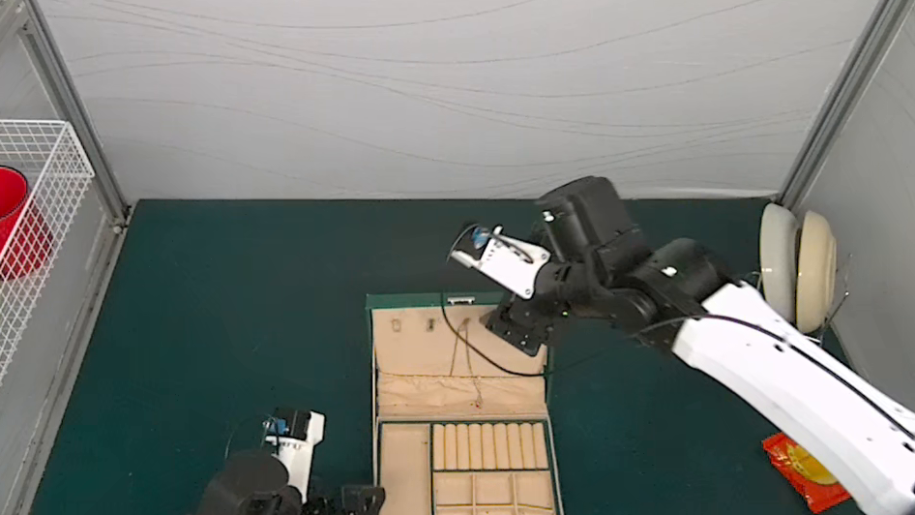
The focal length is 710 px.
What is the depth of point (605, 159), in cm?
120.5
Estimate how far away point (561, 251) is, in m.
0.621
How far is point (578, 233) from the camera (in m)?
0.601
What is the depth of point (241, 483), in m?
0.599
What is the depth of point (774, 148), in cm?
119.4
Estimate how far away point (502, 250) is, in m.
0.674
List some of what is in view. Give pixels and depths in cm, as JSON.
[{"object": "cream plate in rack", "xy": [816, 246], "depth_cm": 95.1}]
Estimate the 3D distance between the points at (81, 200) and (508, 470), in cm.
59.0
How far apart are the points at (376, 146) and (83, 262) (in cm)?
52.9
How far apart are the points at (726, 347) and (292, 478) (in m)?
0.380
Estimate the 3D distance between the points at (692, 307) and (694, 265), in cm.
4.2
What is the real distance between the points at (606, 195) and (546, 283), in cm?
11.5
